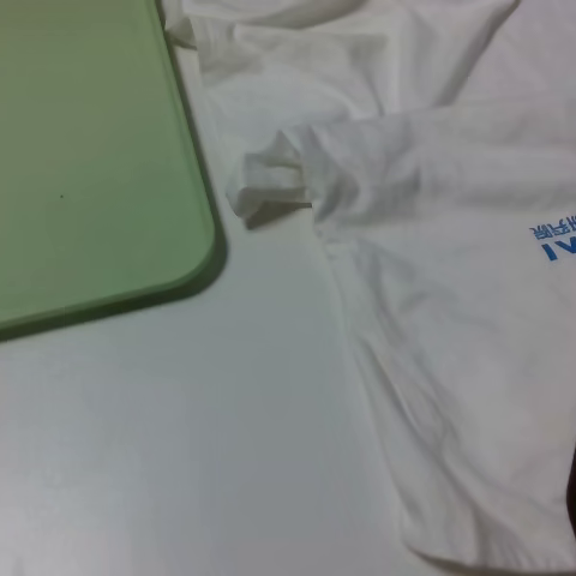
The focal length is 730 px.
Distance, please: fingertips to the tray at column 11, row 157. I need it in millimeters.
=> 380 millimeters.
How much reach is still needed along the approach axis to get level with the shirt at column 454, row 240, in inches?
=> 11.4 inches.
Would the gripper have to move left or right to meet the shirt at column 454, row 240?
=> Right.
